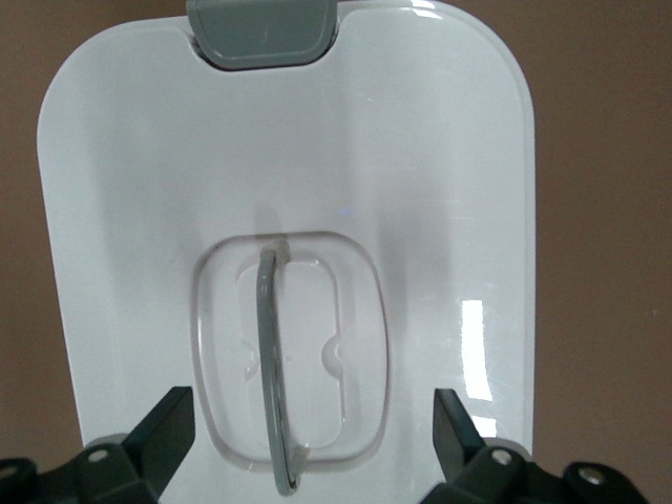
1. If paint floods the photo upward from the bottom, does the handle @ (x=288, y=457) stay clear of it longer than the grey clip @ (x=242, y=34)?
no
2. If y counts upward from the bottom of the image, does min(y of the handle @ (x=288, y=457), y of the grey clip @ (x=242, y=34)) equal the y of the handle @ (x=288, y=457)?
yes
